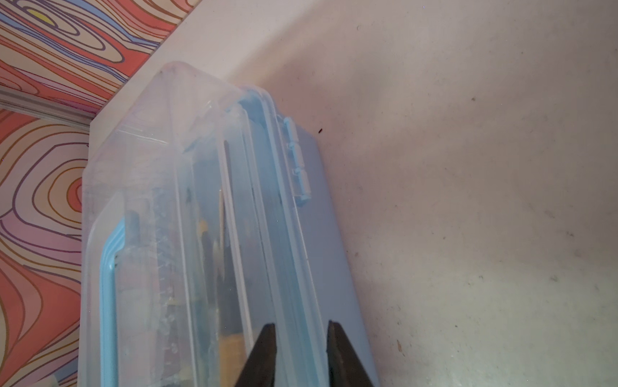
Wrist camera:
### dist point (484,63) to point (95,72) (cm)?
Looks like 68.3 cm.

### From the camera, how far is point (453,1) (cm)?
Point (453,1) sits about 17.2 cm away.

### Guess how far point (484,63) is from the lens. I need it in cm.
15.8 cm, roughly.

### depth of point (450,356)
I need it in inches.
5.9 in, roughly.

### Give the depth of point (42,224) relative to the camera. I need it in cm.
I'd say 53.4 cm.

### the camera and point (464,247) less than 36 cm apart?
yep

